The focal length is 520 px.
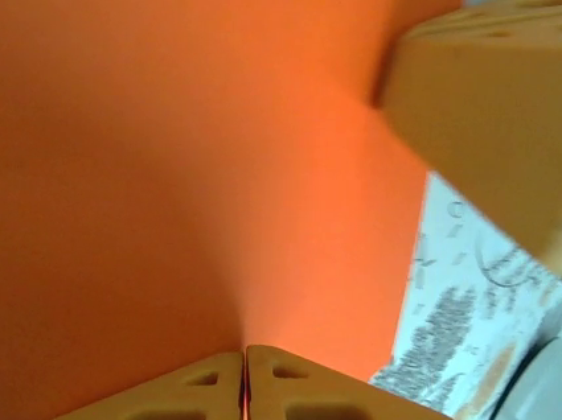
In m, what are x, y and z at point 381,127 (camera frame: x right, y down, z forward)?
(0.019, -0.016, 0.100)

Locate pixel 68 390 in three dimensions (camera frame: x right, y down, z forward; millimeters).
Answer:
(-28, 24, 68)

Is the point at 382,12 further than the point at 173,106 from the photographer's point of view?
Yes

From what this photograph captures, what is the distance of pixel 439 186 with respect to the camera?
0.13m

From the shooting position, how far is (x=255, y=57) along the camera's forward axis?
69mm

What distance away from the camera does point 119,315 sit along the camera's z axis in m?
0.07

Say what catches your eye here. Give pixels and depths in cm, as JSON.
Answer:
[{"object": "paper", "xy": [175, 87], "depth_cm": 6.1}]

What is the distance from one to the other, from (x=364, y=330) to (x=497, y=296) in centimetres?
10.3

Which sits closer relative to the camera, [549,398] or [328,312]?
[328,312]

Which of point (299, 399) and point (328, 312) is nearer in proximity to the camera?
point (299, 399)

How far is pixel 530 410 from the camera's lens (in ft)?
0.96

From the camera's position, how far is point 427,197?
0.13m

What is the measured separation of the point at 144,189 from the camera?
0.06 metres

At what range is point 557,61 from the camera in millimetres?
72

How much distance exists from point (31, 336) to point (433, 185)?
96 millimetres

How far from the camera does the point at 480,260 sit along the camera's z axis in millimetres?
178

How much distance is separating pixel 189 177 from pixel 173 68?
0.01 m
